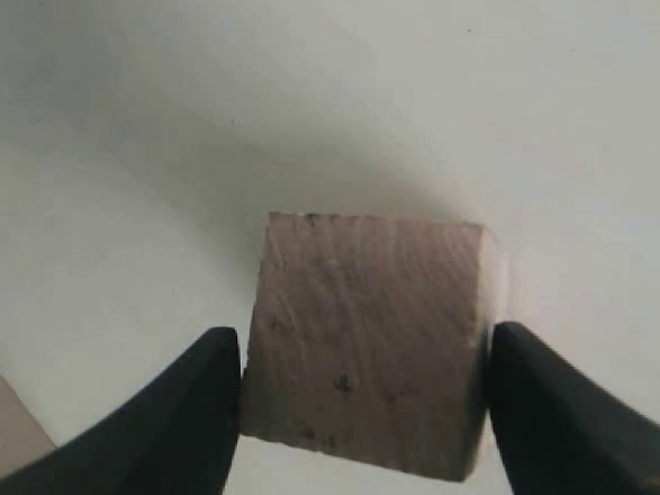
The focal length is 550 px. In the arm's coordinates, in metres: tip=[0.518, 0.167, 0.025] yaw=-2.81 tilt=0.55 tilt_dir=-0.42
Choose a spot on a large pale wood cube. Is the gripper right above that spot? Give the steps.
Large pale wood cube: pixel (376, 313)
Going straight down, the gripper lands at: (364, 369)
Error right in the image ≈ 0.006 m
Error up in the image ≈ 0.014 m
Image right, in the arm's axes = (cos(yaw), sin(yaw)) = (cos(-2.81), sin(-2.81)) = (-0.946, -0.326)
Image up, in the arm's axes = (-sin(yaw), cos(yaw)) = (0.326, -0.946)
Move = error right × image right + error up × image up = 0.006 × (-0.946, -0.326) + 0.014 × (0.326, -0.946) = (-0.001, -0.015) m
Goal = tip + move = (0.518, 0.167) + (-0.001, -0.015) = (0.517, 0.152) m
Length of the move = √((-0.001)² + (-0.015)²) = 0.015 m
Lined up (within 0.02 m)? 0.015 < 0.02, so yes
